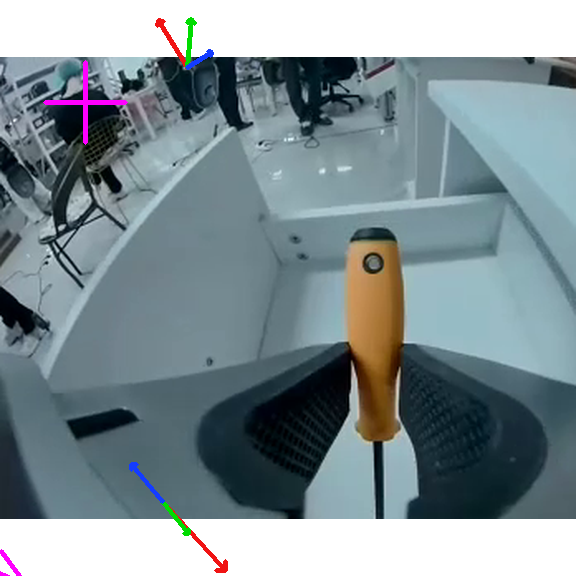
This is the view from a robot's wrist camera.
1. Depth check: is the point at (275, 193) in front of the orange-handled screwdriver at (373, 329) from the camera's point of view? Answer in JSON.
{"result": false}
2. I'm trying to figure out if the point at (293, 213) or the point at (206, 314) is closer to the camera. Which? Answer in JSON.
{"result": "point at (206, 314)"}
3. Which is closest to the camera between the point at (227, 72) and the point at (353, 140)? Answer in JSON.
{"result": "point at (353, 140)"}
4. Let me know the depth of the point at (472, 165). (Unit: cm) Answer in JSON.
{"result_cm": 18.7}
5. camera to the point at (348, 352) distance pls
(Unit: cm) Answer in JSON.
{"result_cm": 11.6}
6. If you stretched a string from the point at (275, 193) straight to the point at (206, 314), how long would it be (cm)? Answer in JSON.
{"result_cm": 148.7}
